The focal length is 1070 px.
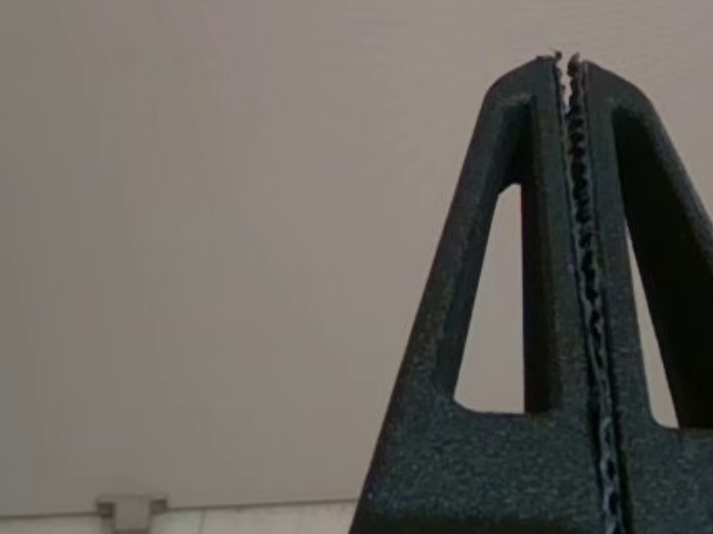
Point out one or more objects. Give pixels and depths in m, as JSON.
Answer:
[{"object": "small grey door stop", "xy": [128, 513], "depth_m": 0.872}]

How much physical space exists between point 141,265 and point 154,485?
256mm

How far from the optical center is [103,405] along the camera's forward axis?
2.640 feet

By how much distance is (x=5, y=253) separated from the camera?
0.685 metres

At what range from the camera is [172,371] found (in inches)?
30.70

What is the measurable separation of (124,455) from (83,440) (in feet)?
0.115

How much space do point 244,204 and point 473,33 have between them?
0.182m

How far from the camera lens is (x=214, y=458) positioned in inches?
33.69

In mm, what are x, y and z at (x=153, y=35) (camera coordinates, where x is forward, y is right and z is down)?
(561, -107, -123)

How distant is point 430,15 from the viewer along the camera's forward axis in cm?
55.1

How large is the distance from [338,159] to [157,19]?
5.32 inches

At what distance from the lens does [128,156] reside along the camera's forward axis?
2.051 ft

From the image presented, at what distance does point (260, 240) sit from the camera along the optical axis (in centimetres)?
67.9

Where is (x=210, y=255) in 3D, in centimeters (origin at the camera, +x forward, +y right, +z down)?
(68.7, -9.2, -0.9)

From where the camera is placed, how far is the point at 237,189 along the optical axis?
0.644m
